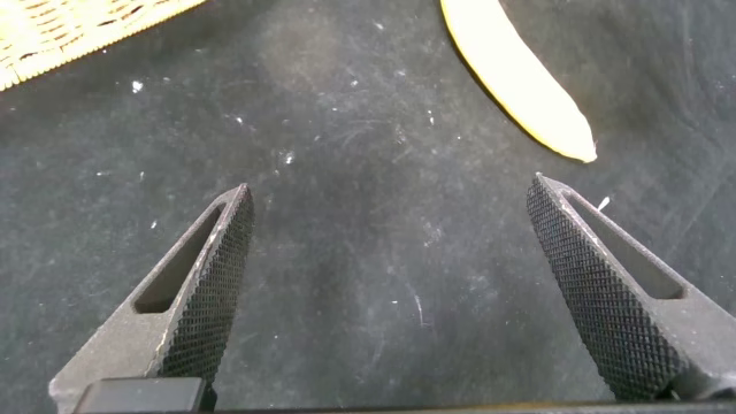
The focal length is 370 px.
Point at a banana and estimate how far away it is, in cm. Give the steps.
Pixel: (507, 67)
Endpoints: (495, 97), (540, 63)
Apparent size = √((540 - 495)² + (97 - 63)²) = 56 px
Actual size ≈ 3.7 cm
Depth = focal length × actual size / apparent size = 370 × 3.7 / 56 = 24.4 cm
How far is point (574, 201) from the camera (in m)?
0.10
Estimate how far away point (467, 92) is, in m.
0.27
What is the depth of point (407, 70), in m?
0.26
